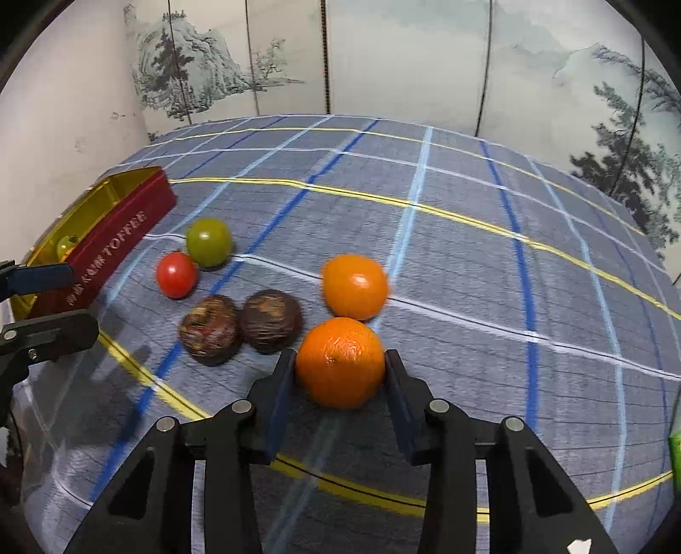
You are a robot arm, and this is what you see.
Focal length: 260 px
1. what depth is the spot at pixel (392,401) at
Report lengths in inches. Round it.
4 inches.
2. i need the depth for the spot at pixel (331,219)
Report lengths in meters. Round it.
Around 0.21 meters.
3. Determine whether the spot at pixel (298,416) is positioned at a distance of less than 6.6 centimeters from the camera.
No.
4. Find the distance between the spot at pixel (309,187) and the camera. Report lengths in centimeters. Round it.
25 centimeters.
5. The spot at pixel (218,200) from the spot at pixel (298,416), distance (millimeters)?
That's roughly 230 millimeters.
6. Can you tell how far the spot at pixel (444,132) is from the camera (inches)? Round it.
It's about 16 inches away.
